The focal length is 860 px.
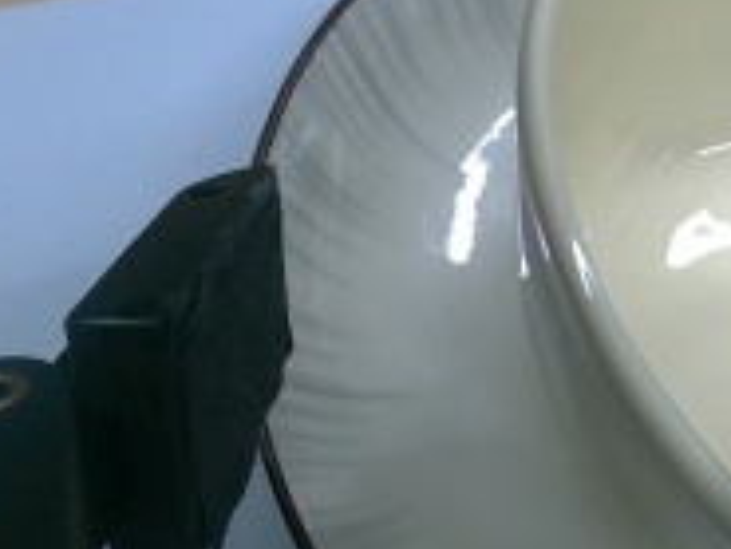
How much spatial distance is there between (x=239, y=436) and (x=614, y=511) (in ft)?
0.233

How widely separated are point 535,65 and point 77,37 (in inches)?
4.68

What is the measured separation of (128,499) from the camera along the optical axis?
3.10 inches

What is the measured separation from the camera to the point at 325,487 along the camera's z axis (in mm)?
113

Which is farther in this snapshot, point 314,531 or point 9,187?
point 9,187

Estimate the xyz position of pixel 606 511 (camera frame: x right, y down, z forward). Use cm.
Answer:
(3.8, 3.8, 13.2)

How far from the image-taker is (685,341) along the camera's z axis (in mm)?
148

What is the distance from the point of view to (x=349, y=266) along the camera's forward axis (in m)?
0.138

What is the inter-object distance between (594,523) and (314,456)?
4.8 centimetres

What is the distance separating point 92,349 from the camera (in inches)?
2.92

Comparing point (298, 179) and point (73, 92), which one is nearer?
point (298, 179)

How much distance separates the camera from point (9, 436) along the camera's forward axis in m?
0.070

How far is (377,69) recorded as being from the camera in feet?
0.482

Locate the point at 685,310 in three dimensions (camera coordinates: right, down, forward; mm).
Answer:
(58, 6, 150)

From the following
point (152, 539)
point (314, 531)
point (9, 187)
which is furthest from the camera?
point (9, 187)

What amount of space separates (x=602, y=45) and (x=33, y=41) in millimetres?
114

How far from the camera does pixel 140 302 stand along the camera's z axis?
0.248 feet

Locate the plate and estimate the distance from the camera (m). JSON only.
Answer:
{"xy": [401, 333], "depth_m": 0.140}
